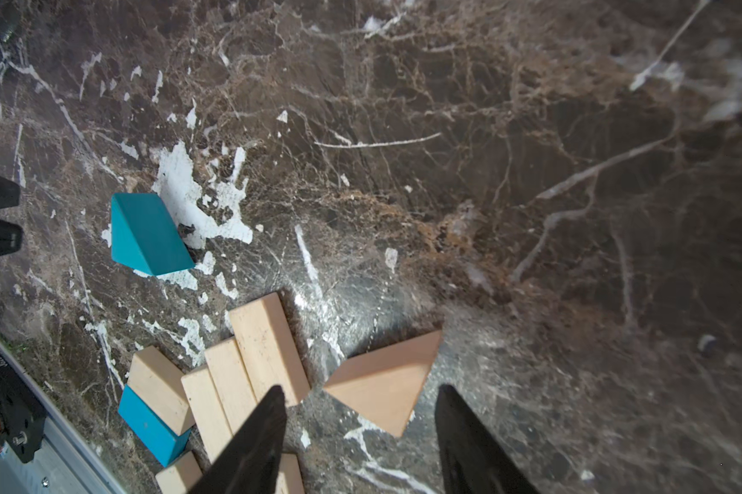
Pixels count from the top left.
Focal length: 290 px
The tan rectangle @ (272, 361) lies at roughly 16.4 centimetres from the camera.
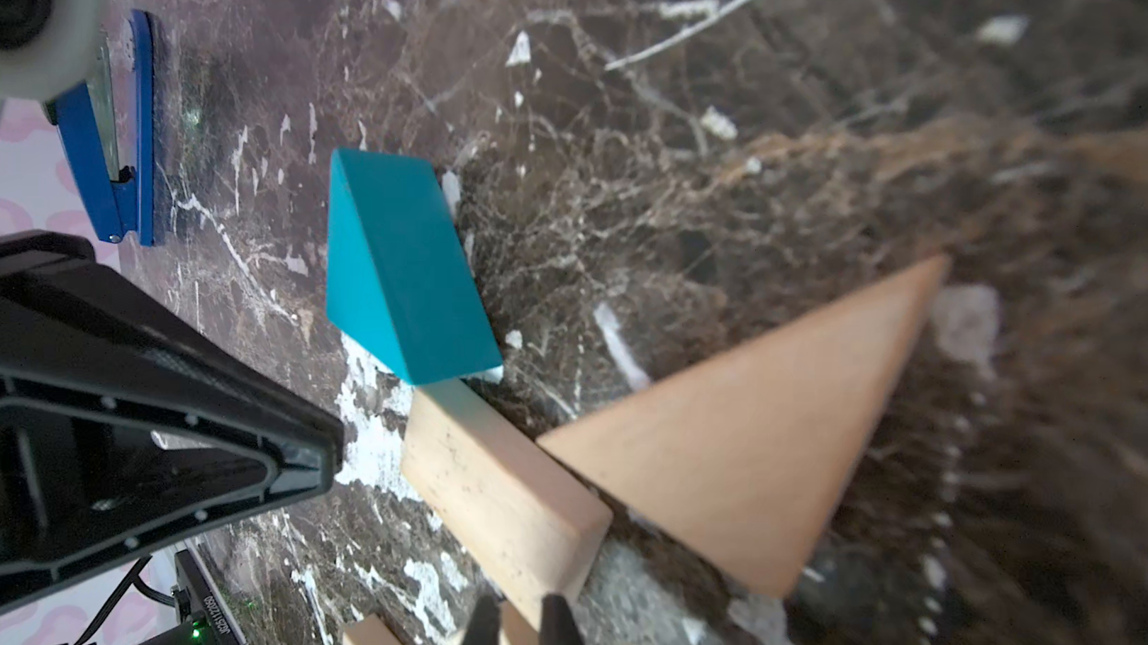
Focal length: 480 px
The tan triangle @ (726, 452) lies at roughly 5.9 centimetres from the camera.
